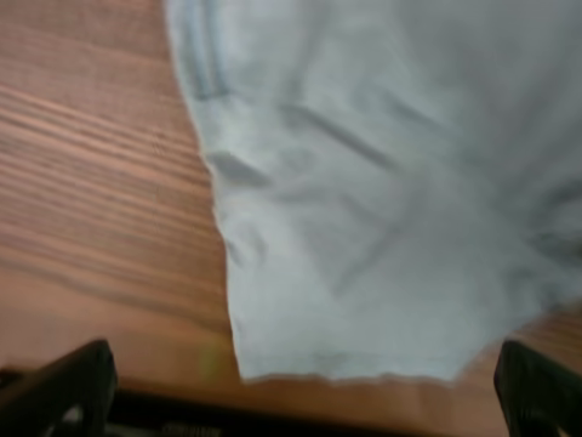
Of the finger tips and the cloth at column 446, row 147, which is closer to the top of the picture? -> the cloth at column 446, row 147
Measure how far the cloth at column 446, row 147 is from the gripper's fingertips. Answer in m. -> 0.117
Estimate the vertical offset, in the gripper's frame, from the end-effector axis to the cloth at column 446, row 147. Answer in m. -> up 0.025
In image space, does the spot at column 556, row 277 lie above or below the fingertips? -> above
